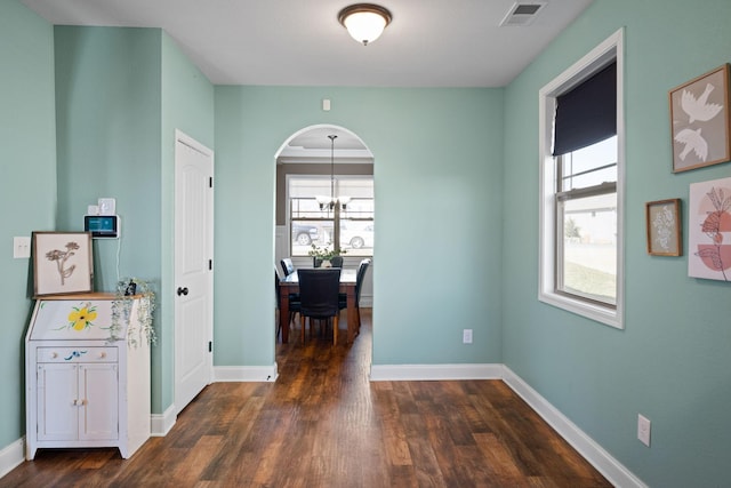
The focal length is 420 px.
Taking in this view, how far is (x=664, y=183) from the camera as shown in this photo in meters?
1.85

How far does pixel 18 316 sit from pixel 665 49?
3590 millimetres

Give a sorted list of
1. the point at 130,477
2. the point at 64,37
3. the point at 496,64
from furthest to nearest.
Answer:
the point at 496,64 > the point at 64,37 > the point at 130,477

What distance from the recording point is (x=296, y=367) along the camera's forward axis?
4105 mm

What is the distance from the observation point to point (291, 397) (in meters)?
3.36

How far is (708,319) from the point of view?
1612 millimetres

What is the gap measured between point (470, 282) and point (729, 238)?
2374 millimetres

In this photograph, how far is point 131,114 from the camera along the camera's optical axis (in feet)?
8.93

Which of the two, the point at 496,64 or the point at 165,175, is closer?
the point at 165,175

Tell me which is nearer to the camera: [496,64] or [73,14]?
[73,14]

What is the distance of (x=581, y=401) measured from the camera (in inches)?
98.8

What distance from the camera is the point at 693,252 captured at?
5.49 feet

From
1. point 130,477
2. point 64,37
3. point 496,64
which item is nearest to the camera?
point 130,477

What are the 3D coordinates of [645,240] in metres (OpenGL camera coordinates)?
(1.33, 0.02, -1.97)

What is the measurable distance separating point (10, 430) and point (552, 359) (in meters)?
3.33

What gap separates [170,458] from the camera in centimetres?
244

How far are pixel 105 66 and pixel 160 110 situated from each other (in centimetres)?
46

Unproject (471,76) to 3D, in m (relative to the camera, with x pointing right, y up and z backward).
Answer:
(0.90, 1.42, -3.52)

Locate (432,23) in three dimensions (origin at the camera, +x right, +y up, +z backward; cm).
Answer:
(42, 140, -264)

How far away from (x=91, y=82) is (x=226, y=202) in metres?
1.34

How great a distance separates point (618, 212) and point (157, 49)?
298 cm

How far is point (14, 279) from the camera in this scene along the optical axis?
92.1 inches

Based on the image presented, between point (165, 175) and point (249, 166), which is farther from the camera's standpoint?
point (249, 166)
